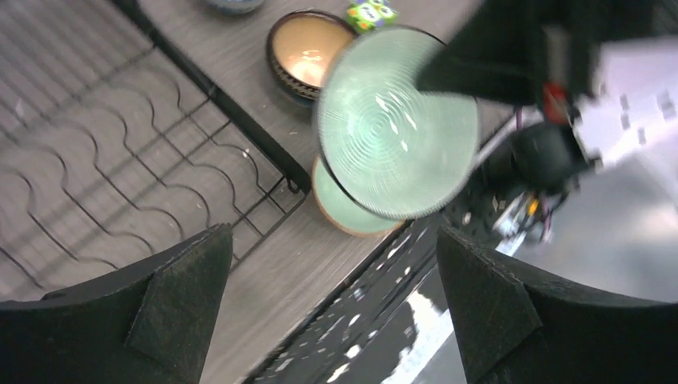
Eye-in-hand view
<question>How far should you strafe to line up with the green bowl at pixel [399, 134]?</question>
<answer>right: 45 mm</answer>
